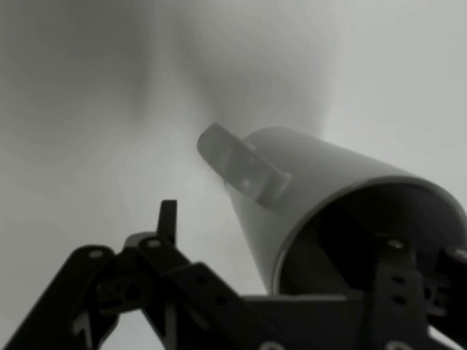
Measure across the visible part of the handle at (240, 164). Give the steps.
True size ≈ 1.8 cm
Edges: (228, 183), (253, 148)
Apparent size = √((253 - 228)² + (183 - 148)²) = 43 px
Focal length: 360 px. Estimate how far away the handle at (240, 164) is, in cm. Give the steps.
Depth = focal length · true size / apparent size = 360 · 1.8 / 43 = 15.1 cm
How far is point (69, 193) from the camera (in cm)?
24.5
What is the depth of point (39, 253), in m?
0.259
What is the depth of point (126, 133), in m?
0.235
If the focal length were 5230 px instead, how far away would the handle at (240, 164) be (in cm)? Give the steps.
Depth = focal length · true size / apparent size = 5230 · 1.8 / 43 = 218.9 cm
